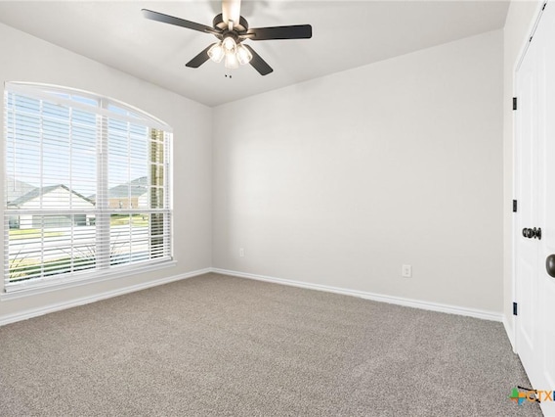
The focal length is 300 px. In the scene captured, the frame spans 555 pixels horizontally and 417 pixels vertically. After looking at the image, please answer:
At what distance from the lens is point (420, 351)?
2167mm

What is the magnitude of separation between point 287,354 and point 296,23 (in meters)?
2.74

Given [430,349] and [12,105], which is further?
[12,105]

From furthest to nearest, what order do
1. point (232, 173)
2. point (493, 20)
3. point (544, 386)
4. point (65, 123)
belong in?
point (232, 173), point (65, 123), point (493, 20), point (544, 386)

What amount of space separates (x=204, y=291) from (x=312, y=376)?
86.0 inches

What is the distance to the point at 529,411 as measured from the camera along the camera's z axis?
153 centimetres

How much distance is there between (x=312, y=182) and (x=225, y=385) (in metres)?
2.59

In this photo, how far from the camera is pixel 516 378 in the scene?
5.93ft

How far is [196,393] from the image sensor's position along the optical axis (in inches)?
66.8

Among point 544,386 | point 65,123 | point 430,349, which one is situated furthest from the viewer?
point 65,123

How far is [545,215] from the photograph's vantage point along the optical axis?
1.45m

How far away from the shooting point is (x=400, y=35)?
285 centimetres

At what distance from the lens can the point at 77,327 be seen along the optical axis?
2.62 metres

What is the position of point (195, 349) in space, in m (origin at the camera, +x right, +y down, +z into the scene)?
(-0.60, 1.03, 2.21)

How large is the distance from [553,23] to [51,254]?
163 inches

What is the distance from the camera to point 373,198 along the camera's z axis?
11.1 ft

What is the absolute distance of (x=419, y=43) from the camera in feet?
9.75

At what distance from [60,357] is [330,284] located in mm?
2682

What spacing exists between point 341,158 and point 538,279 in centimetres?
231

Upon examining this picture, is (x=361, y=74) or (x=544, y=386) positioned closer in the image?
(x=544, y=386)

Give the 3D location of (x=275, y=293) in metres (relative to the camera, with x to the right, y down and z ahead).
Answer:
(-0.03, 1.03, 3.66)

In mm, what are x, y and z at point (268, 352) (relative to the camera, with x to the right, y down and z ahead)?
(-66, 1033, 2163)

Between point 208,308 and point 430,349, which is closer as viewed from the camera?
point 430,349
